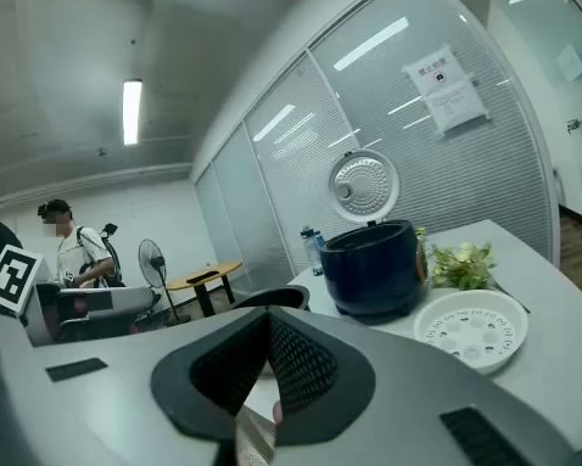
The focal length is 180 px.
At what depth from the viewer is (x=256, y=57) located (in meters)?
1.414

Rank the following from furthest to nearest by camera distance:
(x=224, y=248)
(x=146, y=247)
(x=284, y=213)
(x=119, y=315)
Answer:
(x=224, y=248) → (x=146, y=247) → (x=284, y=213) → (x=119, y=315)

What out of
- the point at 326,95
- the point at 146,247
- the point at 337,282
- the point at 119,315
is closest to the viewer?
the point at 119,315

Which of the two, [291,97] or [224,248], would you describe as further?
[224,248]

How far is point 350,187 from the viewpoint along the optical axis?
65.8cm

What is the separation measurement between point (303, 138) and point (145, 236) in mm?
3175

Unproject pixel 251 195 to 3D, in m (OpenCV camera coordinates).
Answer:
(-0.481, -0.461, 2.166)

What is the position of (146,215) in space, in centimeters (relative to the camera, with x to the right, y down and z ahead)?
(-265.3, -27.4, 276.3)

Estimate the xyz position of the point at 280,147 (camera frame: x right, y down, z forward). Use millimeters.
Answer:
(-87, -821, 1652)

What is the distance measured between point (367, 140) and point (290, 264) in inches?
57.15

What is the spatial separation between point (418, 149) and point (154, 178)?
156.01 inches

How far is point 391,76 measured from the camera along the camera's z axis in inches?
34.44

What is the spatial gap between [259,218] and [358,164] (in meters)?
1.686

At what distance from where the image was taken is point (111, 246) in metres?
1.169

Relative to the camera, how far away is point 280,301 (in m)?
0.524

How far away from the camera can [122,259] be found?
2.458 meters

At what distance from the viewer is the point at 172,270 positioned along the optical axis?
2966 millimetres

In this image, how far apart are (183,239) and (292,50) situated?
3368mm

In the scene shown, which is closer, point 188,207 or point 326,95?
point 326,95

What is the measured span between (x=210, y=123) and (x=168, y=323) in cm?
323.6

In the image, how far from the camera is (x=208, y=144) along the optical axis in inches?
97.50

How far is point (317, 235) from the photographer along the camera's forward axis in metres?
1.090

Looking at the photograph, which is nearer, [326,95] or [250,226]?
[326,95]
